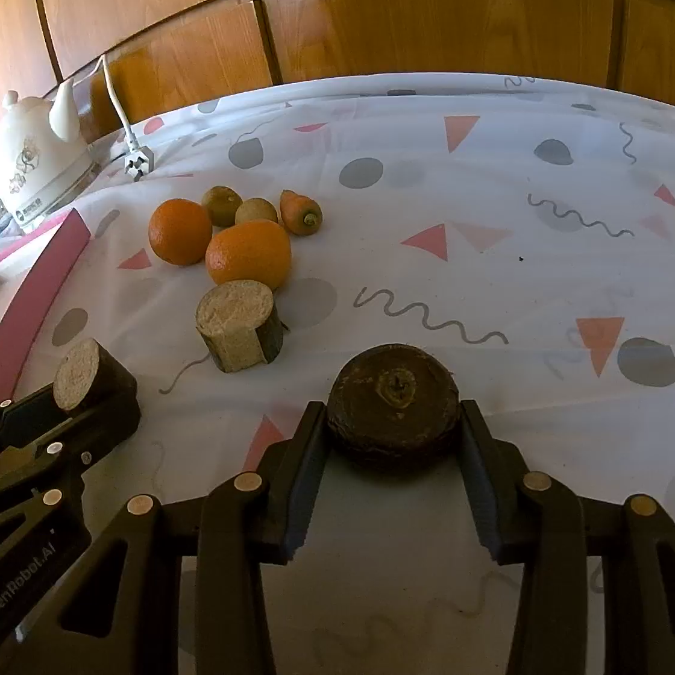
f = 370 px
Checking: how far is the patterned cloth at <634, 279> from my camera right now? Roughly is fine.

It's 16cm away.

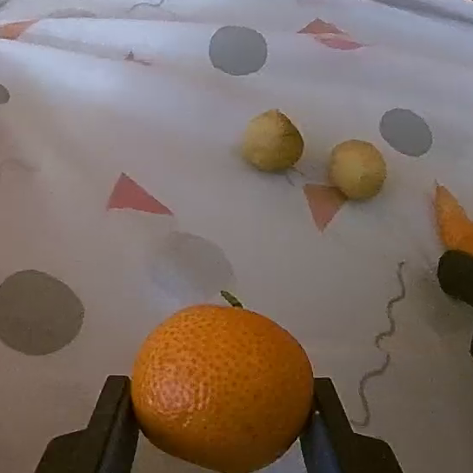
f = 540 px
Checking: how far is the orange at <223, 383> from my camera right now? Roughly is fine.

It's 10cm away.

